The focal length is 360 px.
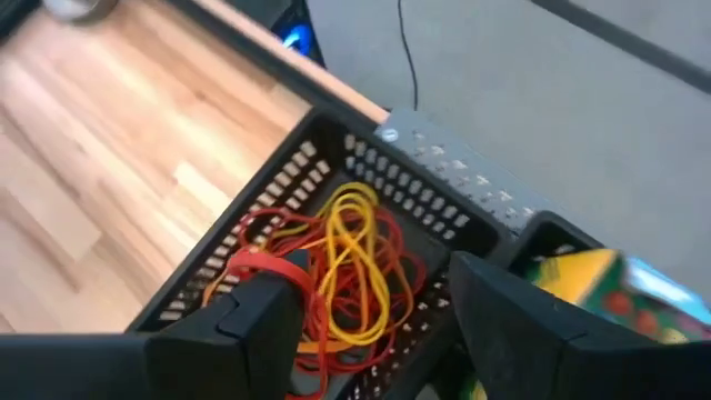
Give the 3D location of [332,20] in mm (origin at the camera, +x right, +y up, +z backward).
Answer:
(-77, 705, -1383)

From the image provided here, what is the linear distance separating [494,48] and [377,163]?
130.4 centimetres

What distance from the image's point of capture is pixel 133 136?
1.351ft

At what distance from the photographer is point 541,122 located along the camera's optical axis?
1188mm

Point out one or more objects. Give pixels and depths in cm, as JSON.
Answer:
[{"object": "crayon box", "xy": [617, 283], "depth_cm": 10.4}]

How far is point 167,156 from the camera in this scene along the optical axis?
1.313 feet

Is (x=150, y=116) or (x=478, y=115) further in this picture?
(x=478, y=115)

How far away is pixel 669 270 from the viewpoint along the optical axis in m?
1.036

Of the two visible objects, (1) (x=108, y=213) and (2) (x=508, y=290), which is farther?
(1) (x=108, y=213)

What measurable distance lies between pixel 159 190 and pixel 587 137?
1.256 metres

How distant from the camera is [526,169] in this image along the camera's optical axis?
1.161m

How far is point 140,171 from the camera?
0.401 m

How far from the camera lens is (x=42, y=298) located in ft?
1.256

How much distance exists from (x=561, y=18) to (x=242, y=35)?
130.8cm

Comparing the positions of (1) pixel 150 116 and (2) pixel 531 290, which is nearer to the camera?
(2) pixel 531 290

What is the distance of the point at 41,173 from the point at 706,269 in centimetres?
152.8

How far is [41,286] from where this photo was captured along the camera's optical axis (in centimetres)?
38.6

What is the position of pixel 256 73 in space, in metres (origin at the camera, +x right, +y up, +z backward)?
(-0.110, 0.147, -0.408)
